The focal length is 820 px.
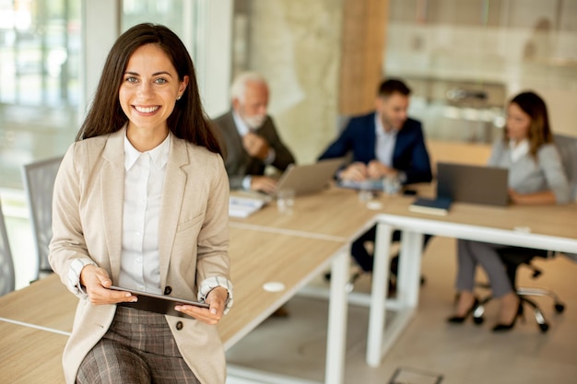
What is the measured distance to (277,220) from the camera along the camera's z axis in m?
3.87

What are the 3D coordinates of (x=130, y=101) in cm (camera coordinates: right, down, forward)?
(-39, -22, 203)

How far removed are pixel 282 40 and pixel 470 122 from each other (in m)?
2.18

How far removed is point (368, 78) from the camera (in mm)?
8172

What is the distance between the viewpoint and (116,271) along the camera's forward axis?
6.79 ft

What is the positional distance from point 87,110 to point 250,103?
220 centimetres

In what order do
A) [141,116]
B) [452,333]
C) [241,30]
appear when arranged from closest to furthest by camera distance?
[141,116] < [452,333] < [241,30]

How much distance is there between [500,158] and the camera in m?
4.76

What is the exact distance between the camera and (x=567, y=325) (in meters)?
4.82

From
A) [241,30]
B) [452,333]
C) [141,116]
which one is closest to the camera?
[141,116]

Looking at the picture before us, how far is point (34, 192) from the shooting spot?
3539 mm

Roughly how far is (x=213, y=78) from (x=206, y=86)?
84mm

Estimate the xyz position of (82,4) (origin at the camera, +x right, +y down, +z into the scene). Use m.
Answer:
(-1.18, -1.08, 4.70)

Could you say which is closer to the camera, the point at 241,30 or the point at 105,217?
the point at 105,217

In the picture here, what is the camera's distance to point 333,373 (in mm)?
3559

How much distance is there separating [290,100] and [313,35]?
0.63 metres

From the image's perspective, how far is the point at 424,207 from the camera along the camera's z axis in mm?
4215

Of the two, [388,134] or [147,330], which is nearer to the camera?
[147,330]

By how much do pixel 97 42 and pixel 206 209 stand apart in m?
2.83

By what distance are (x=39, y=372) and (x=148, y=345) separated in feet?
0.93

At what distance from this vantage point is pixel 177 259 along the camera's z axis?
6.93ft

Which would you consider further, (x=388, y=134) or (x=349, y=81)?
(x=349, y=81)

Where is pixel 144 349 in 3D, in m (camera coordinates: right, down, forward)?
(-0.37, 0.40, 2.11)
